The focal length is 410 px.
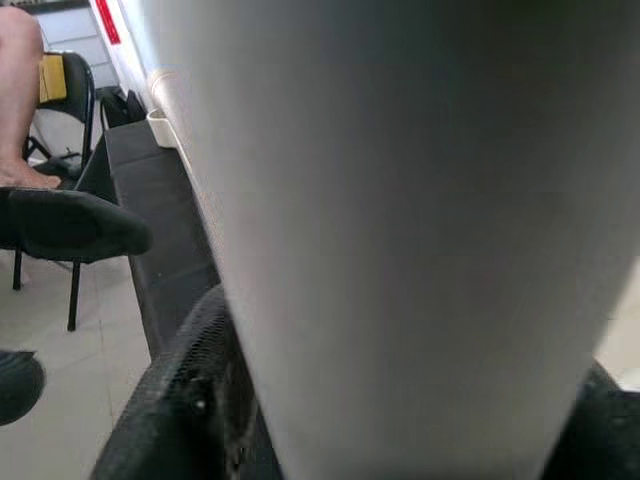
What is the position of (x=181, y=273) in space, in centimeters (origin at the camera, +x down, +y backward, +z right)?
(2.6, -29.7, -10.2)

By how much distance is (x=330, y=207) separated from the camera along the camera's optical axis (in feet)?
0.144

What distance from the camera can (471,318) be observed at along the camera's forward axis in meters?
0.049

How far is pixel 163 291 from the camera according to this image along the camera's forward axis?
284mm

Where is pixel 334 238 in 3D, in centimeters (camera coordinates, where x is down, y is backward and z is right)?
(0.0, -4.5, 0.1)

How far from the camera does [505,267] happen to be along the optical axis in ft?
0.150

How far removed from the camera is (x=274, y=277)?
0.053 m

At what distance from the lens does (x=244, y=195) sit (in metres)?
0.049

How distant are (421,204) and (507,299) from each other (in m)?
0.017

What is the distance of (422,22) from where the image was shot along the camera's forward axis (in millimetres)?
35

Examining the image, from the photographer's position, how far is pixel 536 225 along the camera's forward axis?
4.4cm

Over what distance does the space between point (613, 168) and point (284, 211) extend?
0.118 ft

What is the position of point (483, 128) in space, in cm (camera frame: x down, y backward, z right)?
(-1.0, -3.9, 1.5)

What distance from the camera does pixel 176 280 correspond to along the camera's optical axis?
29.1 cm
